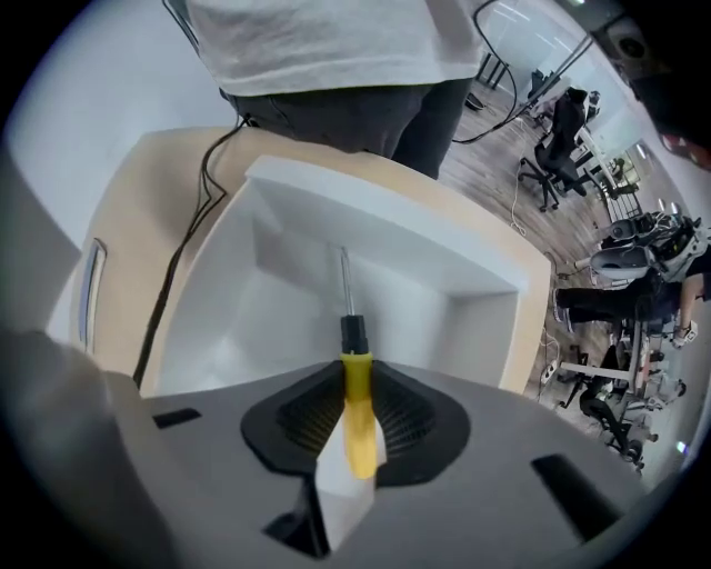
Based on this photo, what's the distance between the spot at <502, 213> and the spot at <484, 142>?
A) 98.8in B) 164.5in C) 59.3in D) 35.6in
Answer:
D)
Please tell me the depth of the spot at <484, 142> as seen from the camera.
A) 46.5in B) 27.6in
Answer:
A)
How far into the scene is the spot at <487, 155>, counting from the camera?
A) 45.2in B) 24.4in C) 83.6in D) 154.7in
Answer:
A)
Checking: how far is the spot at <502, 213> from my camera right now?
A) 41.0in B) 8.6in C) 18.8in D) 4.0in
Answer:
A)
